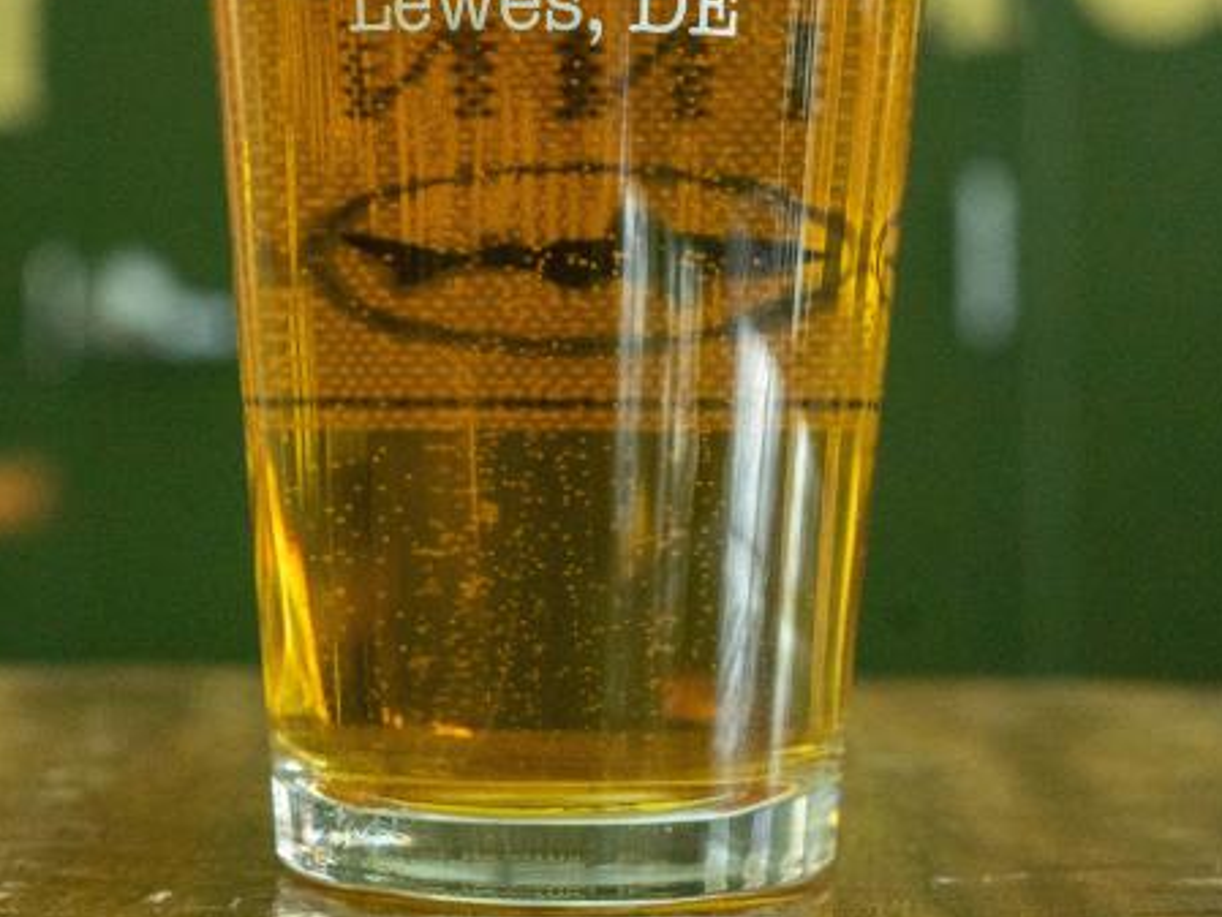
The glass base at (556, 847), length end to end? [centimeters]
about 5.8 centimetres
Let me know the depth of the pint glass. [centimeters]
about 41.8 centimetres
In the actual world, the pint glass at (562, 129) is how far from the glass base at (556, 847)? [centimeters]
about 7.5 centimetres
